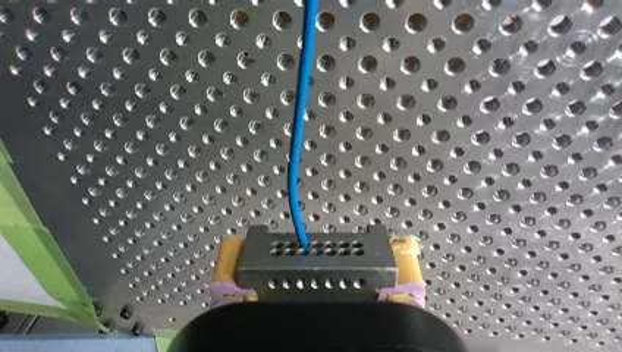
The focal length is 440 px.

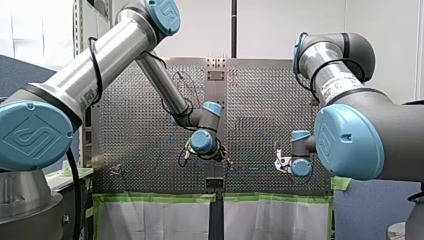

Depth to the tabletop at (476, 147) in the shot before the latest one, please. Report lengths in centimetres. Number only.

23.5

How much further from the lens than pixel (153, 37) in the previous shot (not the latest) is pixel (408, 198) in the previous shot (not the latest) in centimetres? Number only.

5.5

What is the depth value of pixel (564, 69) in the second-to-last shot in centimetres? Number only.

20.0

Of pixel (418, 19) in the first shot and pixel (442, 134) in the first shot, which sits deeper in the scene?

pixel (442, 134) in the first shot

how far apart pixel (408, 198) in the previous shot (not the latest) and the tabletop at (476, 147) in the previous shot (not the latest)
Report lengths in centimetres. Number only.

5.3

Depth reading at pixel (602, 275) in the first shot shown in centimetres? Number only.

28.9

